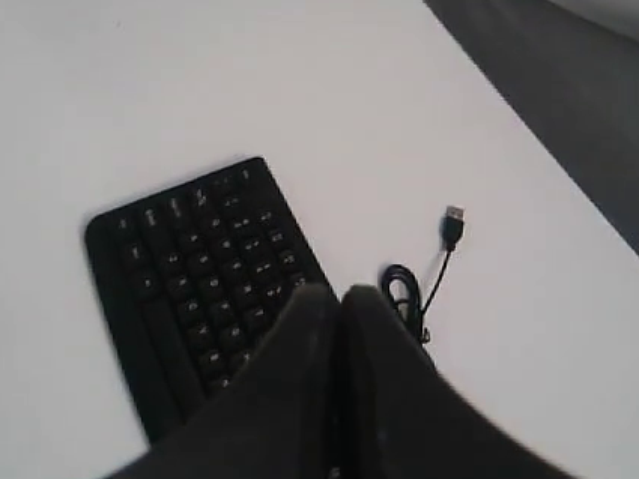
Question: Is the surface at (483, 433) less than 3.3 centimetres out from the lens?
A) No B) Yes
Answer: A

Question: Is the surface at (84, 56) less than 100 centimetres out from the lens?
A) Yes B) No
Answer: A

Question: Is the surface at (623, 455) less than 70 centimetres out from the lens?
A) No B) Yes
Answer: B

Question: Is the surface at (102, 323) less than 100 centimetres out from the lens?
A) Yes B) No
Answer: A

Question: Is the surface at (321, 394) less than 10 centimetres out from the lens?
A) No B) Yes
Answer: B

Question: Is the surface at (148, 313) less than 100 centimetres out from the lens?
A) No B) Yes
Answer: B

